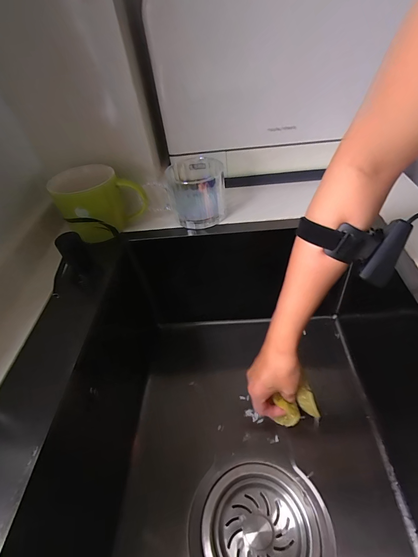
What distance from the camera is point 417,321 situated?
506 millimetres

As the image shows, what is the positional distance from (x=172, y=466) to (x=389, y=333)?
1.504ft

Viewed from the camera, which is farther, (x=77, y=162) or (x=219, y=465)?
(x=77, y=162)

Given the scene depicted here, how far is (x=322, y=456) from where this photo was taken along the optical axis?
2.135 feet

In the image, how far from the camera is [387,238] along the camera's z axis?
303 mm

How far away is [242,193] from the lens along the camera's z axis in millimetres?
545

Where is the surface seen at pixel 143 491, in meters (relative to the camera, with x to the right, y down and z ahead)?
(-0.115, 0.373, 0.517)

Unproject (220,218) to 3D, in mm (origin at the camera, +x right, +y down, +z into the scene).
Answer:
(19, -95, 471)

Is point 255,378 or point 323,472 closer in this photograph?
point 255,378

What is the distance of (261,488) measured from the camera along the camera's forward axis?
405 millimetres

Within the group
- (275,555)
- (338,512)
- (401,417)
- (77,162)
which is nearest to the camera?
(275,555)

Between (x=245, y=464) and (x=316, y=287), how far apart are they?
0.273 meters

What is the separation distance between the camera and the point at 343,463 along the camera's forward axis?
2.083 feet

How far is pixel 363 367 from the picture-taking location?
51.6 centimetres

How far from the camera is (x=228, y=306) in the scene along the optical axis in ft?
1.910

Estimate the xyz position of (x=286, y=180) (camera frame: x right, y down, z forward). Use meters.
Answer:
(0.142, -0.180, 0.540)

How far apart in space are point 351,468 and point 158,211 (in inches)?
25.88

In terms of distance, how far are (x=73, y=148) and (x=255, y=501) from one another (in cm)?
84.9

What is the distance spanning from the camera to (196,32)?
0.532m

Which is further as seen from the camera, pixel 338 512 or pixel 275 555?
pixel 338 512

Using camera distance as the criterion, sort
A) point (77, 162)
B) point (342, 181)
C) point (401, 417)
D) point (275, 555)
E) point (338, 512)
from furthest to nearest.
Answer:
point (77, 162) → point (338, 512) → point (401, 417) → point (275, 555) → point (342, 181)

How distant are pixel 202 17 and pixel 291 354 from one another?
55.9 centimetres

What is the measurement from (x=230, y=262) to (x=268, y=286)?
0.294 feet
